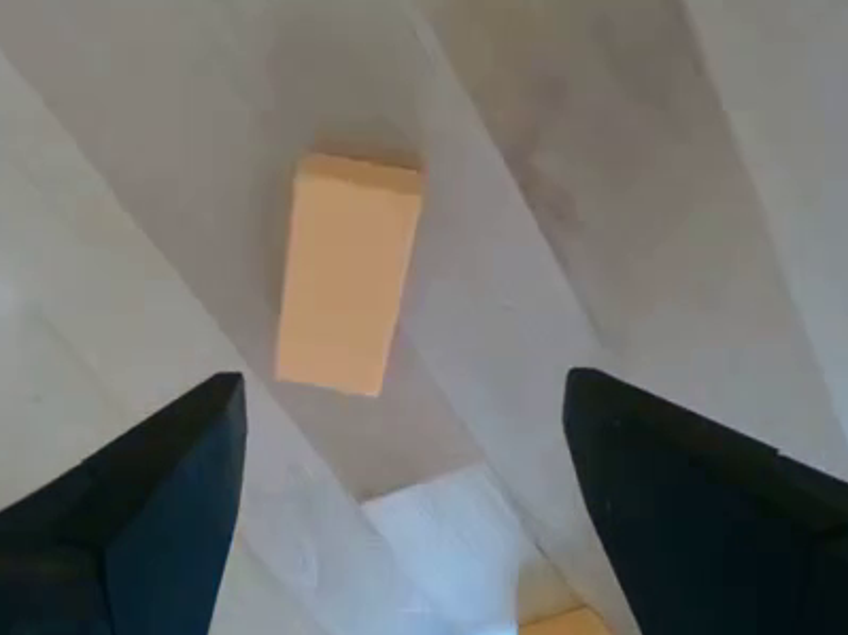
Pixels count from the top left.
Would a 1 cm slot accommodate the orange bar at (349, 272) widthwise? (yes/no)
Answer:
no
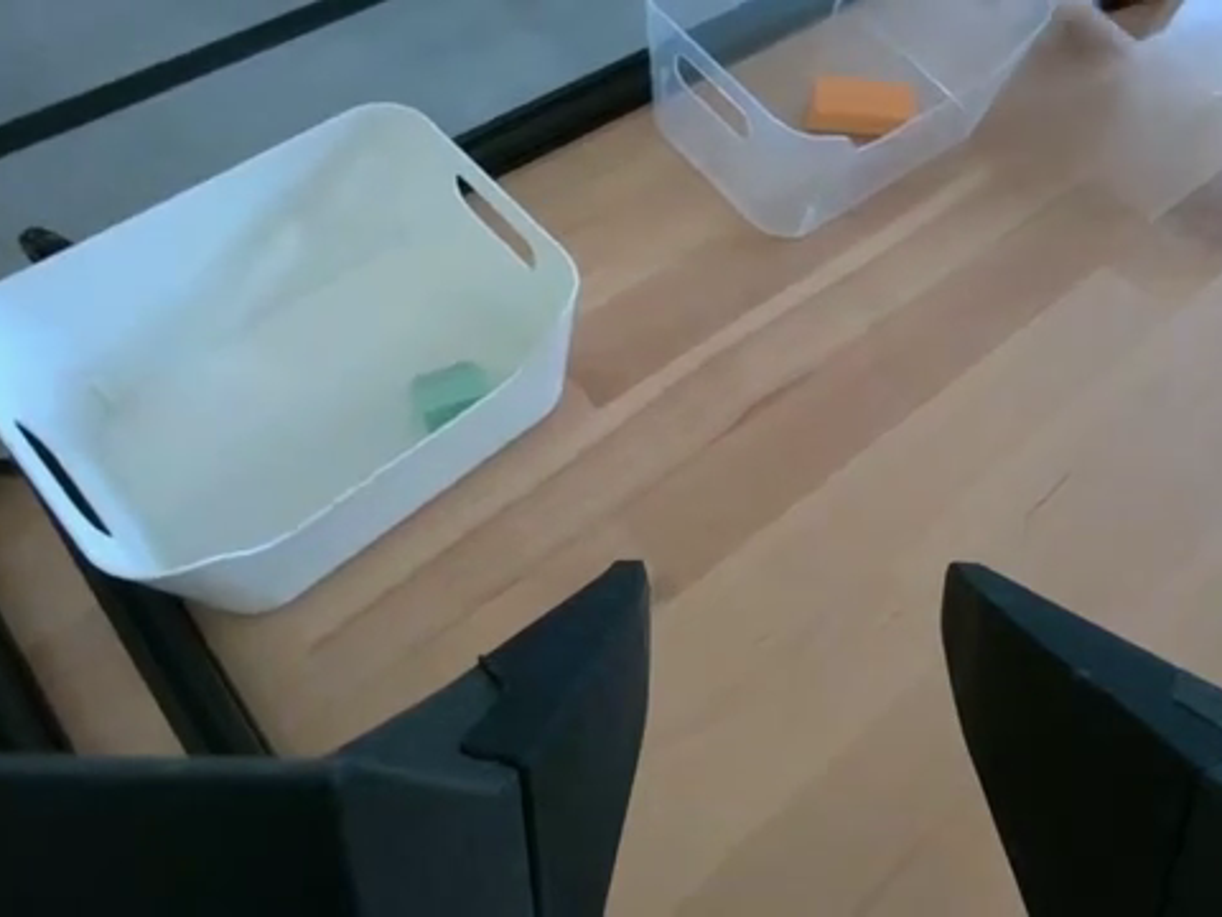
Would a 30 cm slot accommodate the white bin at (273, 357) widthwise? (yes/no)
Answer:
yes
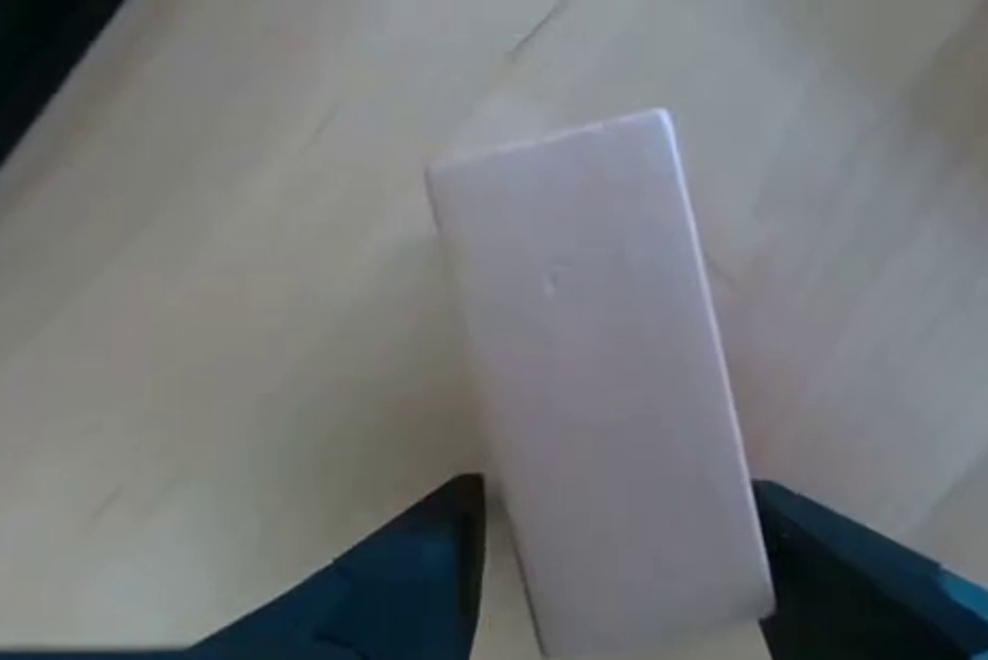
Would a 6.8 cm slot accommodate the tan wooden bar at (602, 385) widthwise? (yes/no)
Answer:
yes
